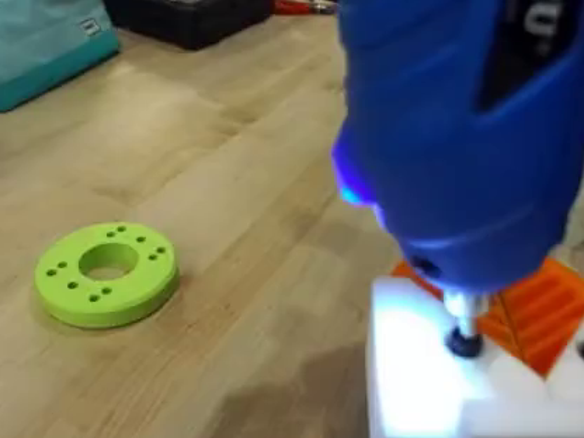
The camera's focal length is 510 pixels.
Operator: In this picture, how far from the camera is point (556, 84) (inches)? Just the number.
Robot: 3.5
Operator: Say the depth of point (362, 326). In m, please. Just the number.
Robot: 0.361
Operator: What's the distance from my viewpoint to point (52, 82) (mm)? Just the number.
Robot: 590
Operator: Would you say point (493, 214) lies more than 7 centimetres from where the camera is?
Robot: Yes.
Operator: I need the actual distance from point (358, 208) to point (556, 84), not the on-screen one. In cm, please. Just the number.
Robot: 38.4
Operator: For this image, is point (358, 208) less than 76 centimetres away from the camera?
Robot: Yes.
